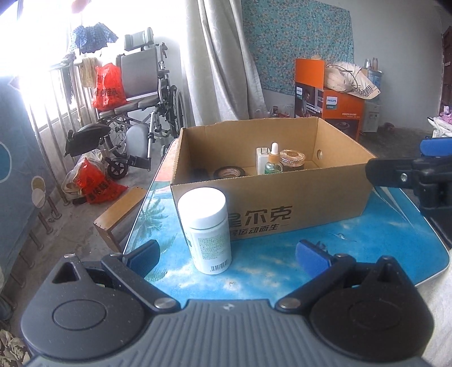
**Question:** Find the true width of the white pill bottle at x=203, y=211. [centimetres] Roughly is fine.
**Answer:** 5 centimetres

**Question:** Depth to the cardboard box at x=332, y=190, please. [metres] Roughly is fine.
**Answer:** 0.29 metres

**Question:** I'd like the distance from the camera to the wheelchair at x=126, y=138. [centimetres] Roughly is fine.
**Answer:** 111 centimetres

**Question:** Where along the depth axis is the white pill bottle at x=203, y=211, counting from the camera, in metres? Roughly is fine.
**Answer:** 0.22 metres

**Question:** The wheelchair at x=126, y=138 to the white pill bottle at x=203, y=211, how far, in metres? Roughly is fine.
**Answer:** 1.10 metres

